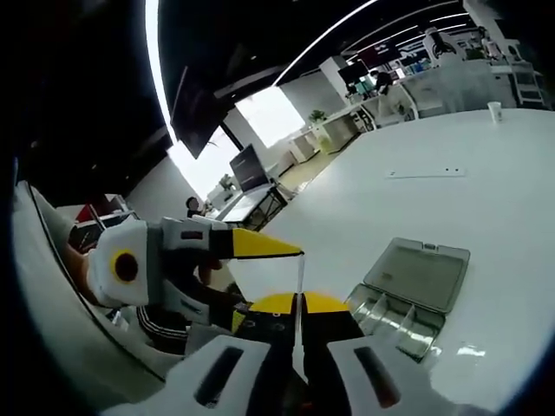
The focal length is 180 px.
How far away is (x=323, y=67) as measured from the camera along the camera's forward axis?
443.7 centimetres

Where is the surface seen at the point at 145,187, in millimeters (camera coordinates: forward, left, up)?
(3231, 3371, 552)

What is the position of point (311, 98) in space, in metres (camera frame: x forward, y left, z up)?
(4.870, -0.641, 3.494)

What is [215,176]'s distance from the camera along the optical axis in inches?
152.05

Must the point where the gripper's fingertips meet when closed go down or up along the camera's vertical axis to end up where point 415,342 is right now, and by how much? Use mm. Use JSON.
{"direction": "down", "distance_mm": 132}

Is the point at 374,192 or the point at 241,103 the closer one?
the point at 374,192

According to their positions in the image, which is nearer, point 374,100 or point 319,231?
point 319,231

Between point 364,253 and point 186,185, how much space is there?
13.770 ft

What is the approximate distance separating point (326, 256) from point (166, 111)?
315.9 centimetres

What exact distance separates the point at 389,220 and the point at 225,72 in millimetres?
3836

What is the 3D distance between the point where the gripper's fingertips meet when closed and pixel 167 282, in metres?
0.12

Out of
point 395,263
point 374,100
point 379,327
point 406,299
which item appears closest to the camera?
point 406,299

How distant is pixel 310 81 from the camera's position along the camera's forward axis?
477.8cm

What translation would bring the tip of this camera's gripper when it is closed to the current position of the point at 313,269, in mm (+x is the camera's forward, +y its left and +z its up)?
(308, -44, -90)

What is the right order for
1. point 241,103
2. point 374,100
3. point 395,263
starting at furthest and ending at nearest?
point 241,103 > point 374,100 > point 395,263

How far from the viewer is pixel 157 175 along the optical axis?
3339 millimetres

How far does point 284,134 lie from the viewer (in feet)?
15.45

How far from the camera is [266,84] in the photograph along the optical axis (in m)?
4.24

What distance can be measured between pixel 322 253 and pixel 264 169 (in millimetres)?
584

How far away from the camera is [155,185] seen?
3345 mm

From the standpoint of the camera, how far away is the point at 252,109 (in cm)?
425.2

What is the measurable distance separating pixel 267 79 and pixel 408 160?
4940 millimetres

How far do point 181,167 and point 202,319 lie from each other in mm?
4335

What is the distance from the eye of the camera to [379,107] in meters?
1.80

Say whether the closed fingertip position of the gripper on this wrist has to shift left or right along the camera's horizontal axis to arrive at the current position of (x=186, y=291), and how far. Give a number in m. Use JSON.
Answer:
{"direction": "left", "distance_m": 0.102}

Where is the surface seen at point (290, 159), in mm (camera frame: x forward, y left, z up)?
(4876, 24, 1433)

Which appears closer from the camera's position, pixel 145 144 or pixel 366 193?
pixel 366 193
